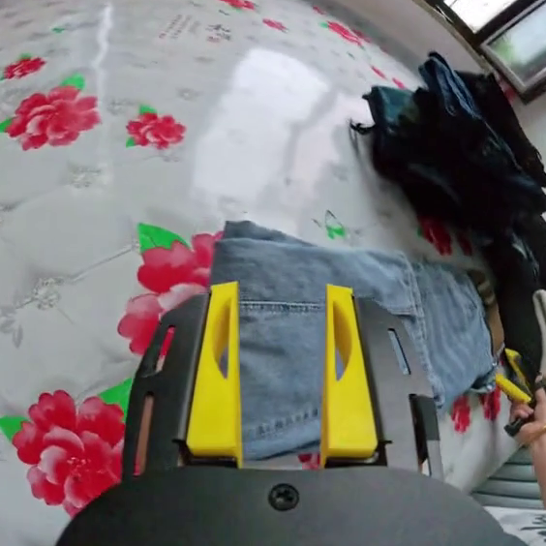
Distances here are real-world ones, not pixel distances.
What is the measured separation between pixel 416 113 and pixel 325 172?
0.872 feet

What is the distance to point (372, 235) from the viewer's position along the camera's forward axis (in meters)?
0.50

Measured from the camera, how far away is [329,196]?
0.49 meters

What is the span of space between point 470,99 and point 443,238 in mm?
358

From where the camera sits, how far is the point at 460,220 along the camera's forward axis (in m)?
0.59

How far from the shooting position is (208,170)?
396mm

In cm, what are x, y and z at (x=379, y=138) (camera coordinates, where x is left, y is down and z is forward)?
(-23.5, -30.2, 54.3)

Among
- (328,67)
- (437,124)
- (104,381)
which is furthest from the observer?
(328,67)

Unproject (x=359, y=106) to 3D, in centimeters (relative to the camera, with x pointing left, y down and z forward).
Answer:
(-24.8, -49.0, 69.6)

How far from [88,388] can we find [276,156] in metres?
0.45

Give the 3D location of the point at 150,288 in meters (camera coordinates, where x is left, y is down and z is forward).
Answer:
(0.143, 0.016, 0.301)

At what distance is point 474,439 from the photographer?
458mm

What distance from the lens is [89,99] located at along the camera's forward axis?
0.35 m

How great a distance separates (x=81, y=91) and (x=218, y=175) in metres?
0.31

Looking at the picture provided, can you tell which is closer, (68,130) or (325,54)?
(68,130)

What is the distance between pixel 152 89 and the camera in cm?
40.9

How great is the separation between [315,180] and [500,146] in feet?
1.32

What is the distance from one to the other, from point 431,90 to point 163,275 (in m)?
0.63

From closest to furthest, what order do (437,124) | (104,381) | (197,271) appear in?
1. (104,381)
2. (197,271)
3. (437,124)

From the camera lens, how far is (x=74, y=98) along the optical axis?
1.105 feet

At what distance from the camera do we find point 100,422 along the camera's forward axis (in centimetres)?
22.6

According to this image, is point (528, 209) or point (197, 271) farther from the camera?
point (528, 209)

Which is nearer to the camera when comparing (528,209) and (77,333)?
(77,333)
